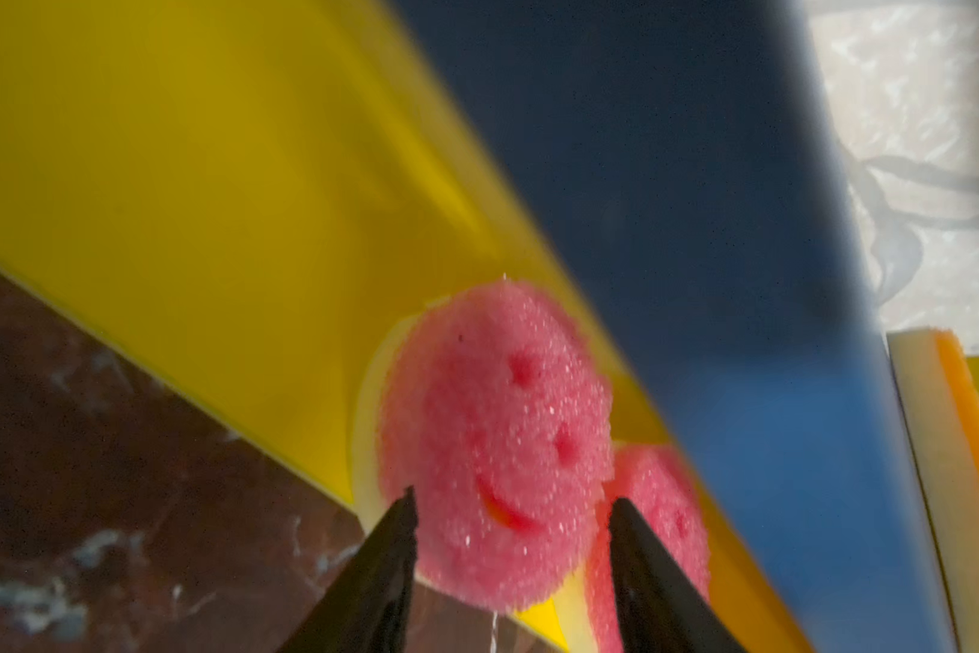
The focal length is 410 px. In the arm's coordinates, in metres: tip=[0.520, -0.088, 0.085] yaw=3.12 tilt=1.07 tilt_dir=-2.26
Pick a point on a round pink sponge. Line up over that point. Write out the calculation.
Round pink sponge: pixel (496, 398)
Spot straight below the gripper: (444, 512)
Offset right in the image ≈ 0.018 m
Offset up in the image ≈ 0.028 m
Image right, in the arm's axes = (cos(yaw), sin(yaw)) = (cos(3.12), sin(3.12)) = (-1.000, 0.022)
Image up, in the arm's axes = (-sin(yaw), cos(yaw)) = (-0.022, -1.000)
Move = offset right × image right + offset up × image up = 0.018 × (-1.000, 0.022) + 0.028 × (-0.022, -1.000) = (-0.019, -0.028) m
Goal = tip + move = (0.520, -0.088) + (-0.019, -0.028) = (0.501, -0.116) m
Length of the move = √((-0.019)² + (-0.028)²) = 0.034 m
Lined up before the move (within 0.02 m)? 0.034 ≥ 0.02, so no
